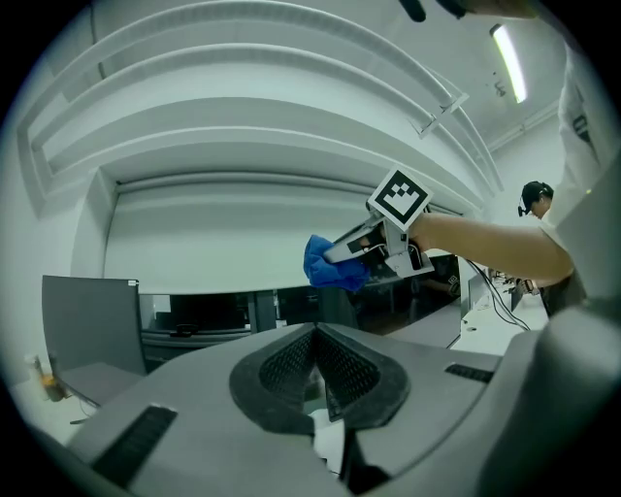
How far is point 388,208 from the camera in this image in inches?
7.08

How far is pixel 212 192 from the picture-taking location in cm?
63.8

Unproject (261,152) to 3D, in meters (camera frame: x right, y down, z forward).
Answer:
(-0.242, -0.461, 0.605)

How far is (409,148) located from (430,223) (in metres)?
1.091

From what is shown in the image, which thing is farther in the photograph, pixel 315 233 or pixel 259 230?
pixel 315 233

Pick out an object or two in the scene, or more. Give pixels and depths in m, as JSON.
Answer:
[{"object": "cloth", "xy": [336, 268], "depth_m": 0.262}]

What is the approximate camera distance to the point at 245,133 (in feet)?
1.755

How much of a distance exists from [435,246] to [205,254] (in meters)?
0.776

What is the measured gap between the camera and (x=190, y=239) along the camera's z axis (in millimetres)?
562

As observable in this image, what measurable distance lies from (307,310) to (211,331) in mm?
522

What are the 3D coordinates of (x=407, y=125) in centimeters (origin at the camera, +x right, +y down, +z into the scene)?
(73.3, -95.9, 81.3)

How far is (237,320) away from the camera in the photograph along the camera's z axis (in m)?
0.638

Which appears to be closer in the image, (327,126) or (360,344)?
(360,344)

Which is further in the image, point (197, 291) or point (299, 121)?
point (299, 121)

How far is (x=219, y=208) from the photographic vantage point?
2.087 feet

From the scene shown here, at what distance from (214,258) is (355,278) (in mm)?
601

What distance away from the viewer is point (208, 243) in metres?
0.586

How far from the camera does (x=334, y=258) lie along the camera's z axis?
0.257 metres
